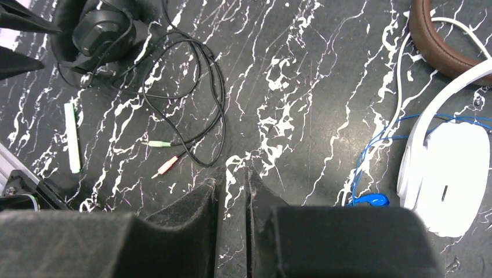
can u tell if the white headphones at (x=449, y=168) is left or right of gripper Should be right.
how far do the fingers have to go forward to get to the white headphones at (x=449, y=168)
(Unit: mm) That'd be 13 mm.
